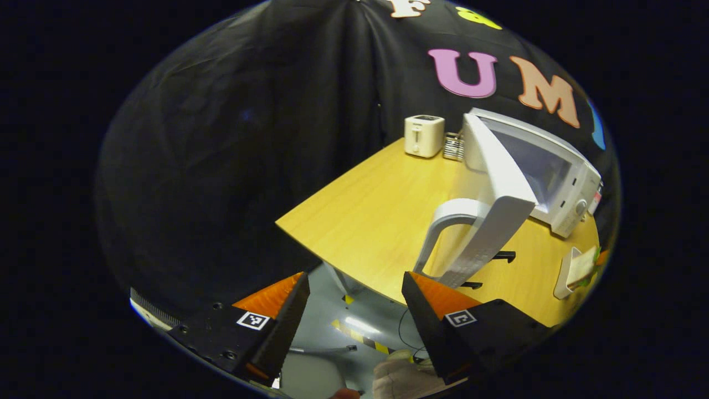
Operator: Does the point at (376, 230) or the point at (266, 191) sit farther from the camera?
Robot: point at (266, 191)
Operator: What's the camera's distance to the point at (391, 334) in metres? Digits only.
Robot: 0.706
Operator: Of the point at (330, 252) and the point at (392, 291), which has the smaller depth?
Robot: point at (392, 291)
